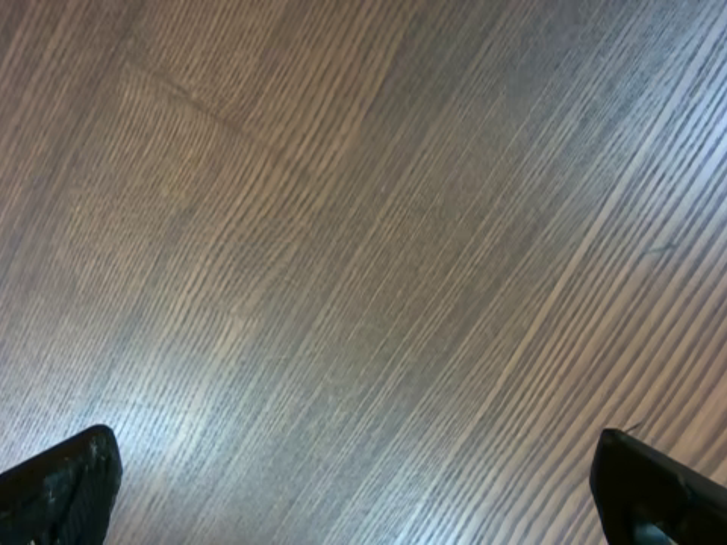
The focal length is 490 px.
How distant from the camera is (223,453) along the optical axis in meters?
0.245

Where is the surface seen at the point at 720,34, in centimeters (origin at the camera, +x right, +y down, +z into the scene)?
(16.5, -11.0, 22.7)

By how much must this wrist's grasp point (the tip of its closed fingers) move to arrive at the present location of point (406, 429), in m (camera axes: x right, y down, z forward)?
(0.024, 0.045, 0.155)

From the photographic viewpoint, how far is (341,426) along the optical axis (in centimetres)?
24.7

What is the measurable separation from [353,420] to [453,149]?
0.461ft

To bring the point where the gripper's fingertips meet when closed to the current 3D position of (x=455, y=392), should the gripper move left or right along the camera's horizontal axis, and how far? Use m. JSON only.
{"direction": "right", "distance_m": 0.048}

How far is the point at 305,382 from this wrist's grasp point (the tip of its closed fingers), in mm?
151

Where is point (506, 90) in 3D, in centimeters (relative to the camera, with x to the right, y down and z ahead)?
(6.5, -8.3, 22.4)

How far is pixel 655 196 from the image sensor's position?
0.238 m

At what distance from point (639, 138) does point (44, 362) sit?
302mm

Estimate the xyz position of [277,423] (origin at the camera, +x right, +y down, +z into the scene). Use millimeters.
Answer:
(-43, 75, 244)

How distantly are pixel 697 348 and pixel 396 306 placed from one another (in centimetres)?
15.9

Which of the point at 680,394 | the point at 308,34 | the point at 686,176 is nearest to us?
the point at 308,34

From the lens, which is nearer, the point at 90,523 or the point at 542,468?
the point at 90,523

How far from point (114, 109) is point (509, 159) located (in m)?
0.180

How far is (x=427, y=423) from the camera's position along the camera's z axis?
0.820 ft

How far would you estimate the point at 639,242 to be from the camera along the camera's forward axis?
9.50 inches

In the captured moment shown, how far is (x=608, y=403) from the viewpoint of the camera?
10.05 inches

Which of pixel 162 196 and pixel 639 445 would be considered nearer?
pixel 639 445

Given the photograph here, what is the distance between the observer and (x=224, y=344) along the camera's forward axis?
0.772ft

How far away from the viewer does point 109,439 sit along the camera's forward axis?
93 millimetres

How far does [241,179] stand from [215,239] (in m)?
0.030

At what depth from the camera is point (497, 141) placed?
0.228 metres

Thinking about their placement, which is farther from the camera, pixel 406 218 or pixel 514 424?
pixel 514 424

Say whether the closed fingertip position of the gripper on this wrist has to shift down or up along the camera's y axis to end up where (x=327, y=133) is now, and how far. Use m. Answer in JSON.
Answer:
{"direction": "up", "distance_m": 0.097}

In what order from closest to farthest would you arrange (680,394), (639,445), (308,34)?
(639,445), (308,34), (680,394)

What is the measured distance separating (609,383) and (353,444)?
5.31 inches
